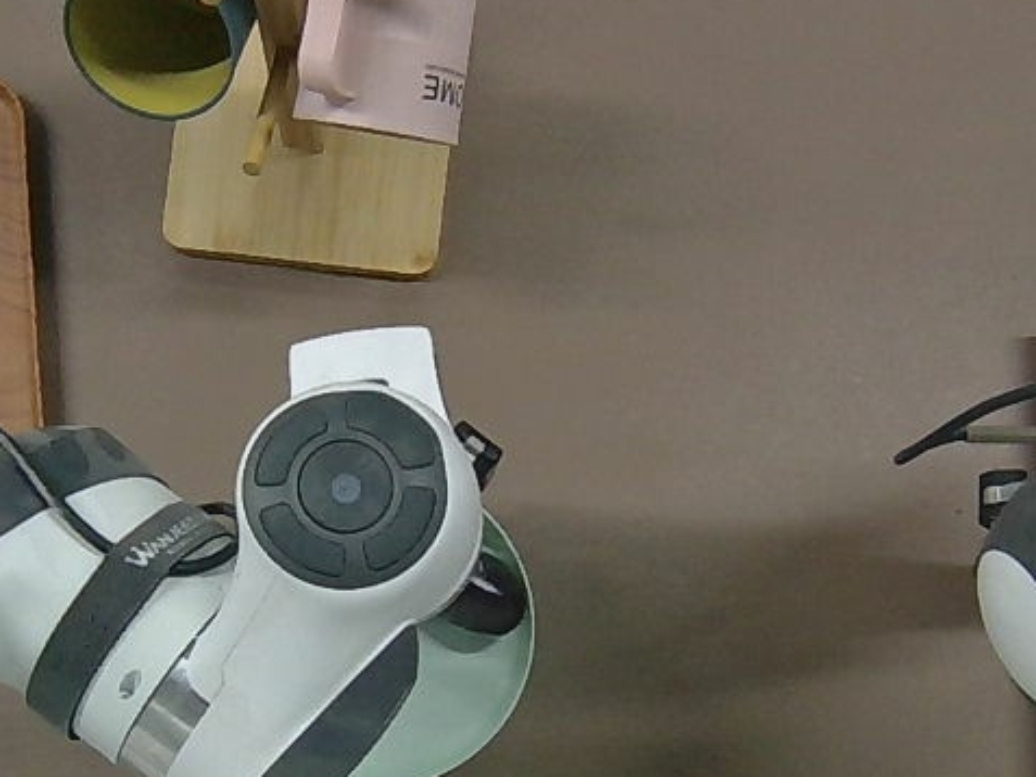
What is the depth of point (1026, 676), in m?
0.535
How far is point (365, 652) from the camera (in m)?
0.536
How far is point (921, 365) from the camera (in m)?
0.872
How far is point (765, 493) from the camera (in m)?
0.858
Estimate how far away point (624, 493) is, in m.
0.860
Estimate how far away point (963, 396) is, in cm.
86.5
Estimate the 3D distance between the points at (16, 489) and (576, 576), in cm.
39.7
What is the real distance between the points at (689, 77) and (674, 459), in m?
0.230
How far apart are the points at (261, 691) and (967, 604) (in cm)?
49.7
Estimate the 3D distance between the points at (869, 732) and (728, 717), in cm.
8.0
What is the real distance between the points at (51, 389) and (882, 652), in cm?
50.0
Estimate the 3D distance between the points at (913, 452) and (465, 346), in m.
0.264
